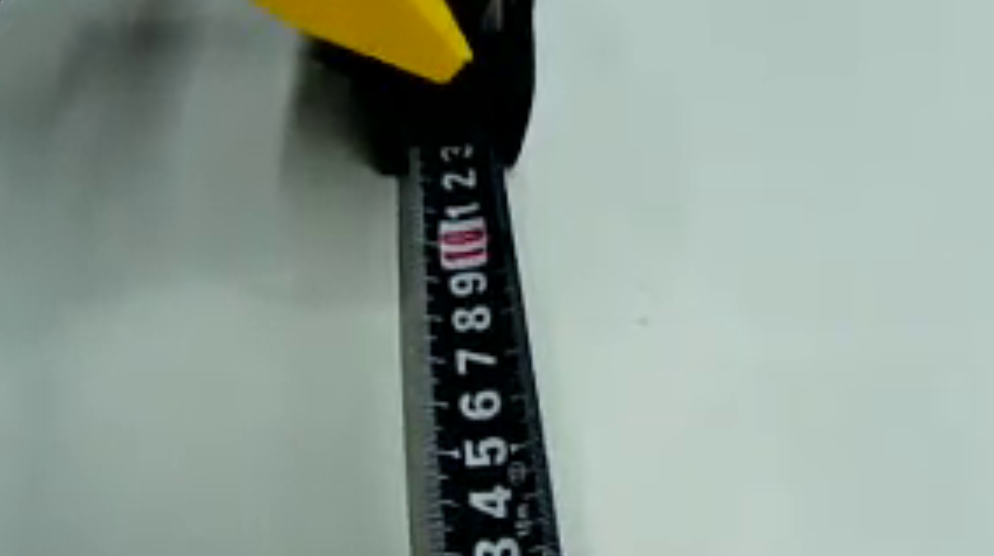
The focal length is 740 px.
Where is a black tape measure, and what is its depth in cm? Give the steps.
Position in the image: (484, 515)
Endpoints: (419, 447), (540, 429)
Size in the image = √((540 − 419)² + (447 − 429)²) = 122 px
Physical size ≈ 2.3 cm
Depth = focal length × physical size / size in the image = 740 × 2.3 / 122 = 14.0 cm
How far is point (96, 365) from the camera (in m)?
0.161
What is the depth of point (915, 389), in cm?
15.7
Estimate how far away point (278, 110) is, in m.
0.205
